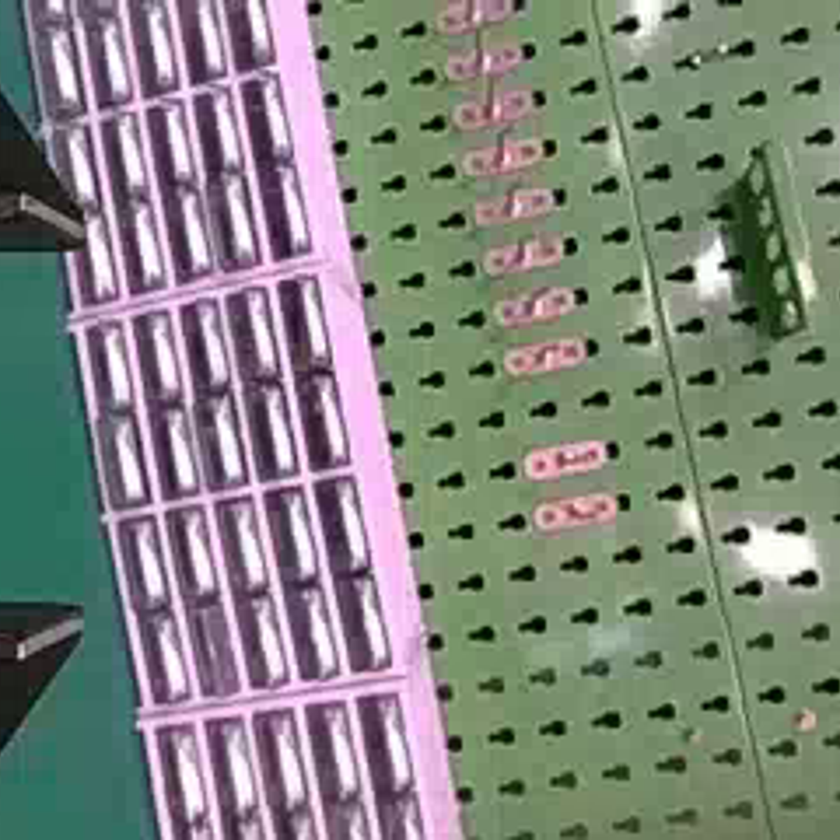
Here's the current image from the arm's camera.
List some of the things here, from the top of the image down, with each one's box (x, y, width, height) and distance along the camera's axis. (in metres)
1. silver metal piece: [262, 77, 32, 84]; 0.605 m
2. green terminal block: [724, 144, 88, 196]; 0.669 m
3. silver metal piece: [276, 168, 36, 88]; 0.602 m
4. silver metal piece: [224, 175, 35, 91]; 0.605 m
5. silver metal piece: [178, 189, 36, 87]; 0.613 m
6. silver metal piece: [133, 203, 31, 84]; 0.619 m
7. silver metal piece: [147, 315, 35, 87]; 0.615 m
8. silver metal piece: [94, 322, 39, 88]; 0.618 m
9. silver metal piece: [164, 410, 36, 84]; 0.608 m
10. silver metal piece: [224, 500, 46, 95]; 0.601 m
11. silver metal piece: [178, 508, 39, 90]; 0.606 m
12. silver metal piece: [130, 518, 38, 91]; 0.611 m
13. silver metal piece: [350, 578, 38, 94]; 0.582 m
14. silver metal piece: [301, 588, 39, 91]; 0.586 m
15. silver metal piece: [252, 598, 35, 88]; 0.591 m

